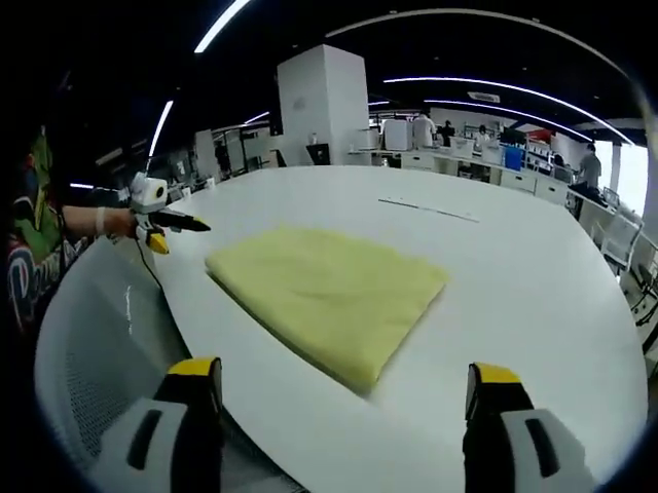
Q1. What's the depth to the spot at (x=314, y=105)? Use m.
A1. 2.401 metres

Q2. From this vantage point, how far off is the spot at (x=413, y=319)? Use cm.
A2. 21.6 centimetres

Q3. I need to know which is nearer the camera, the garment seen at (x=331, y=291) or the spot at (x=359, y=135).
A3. the garment seen at (x=331, y=291)

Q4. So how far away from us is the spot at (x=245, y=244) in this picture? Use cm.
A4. 40.9 centimetres

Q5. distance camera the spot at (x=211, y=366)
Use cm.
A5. 8.1 centimetres

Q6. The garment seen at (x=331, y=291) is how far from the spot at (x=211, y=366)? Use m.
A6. 0.193 metres

